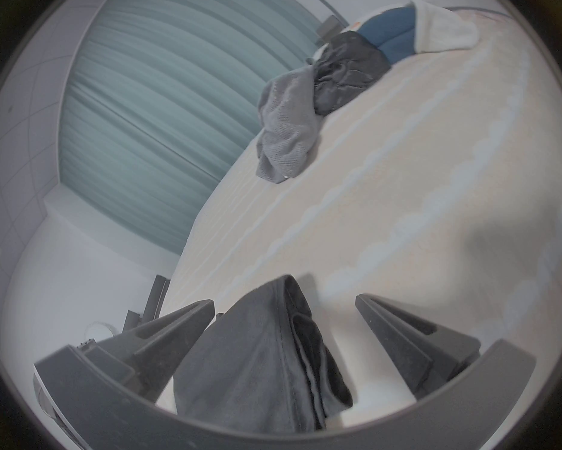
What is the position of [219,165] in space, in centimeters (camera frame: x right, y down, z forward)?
(-61.6, -58.8, 143.5)

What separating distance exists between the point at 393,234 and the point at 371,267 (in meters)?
0.03

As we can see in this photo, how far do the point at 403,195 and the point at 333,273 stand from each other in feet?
0.25

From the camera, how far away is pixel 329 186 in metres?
0.16

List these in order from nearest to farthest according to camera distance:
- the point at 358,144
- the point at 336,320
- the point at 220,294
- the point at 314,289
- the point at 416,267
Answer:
1. the point at 416,267
2. the point at 336,320
3. the point at 314,289
4. the point at 358,144
5. the point at 220,294

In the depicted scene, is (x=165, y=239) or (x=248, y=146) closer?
(x=248, y=146)

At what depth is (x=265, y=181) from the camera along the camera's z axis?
1.039 feet

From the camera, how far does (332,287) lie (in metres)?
0.10

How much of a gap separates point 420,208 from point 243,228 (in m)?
0.26

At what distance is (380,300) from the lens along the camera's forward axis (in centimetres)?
7.5

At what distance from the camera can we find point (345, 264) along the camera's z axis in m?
0.11

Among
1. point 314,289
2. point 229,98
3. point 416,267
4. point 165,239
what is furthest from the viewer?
point 165,239

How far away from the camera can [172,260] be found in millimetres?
2175

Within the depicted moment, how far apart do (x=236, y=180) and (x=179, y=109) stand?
116.2 centimetres

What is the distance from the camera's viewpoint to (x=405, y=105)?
0.12m

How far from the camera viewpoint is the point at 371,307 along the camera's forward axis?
69 mm

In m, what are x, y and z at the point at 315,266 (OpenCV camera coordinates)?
(0.029, 0.034, 0.125)

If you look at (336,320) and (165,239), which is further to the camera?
(165,239)

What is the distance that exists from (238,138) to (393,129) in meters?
1.44

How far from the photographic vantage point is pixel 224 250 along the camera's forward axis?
1.017 ft

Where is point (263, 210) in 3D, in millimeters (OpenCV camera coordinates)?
(-30, -24, 257)

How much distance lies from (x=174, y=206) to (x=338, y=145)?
2048 mm

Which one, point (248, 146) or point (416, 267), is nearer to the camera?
point (416, 267)
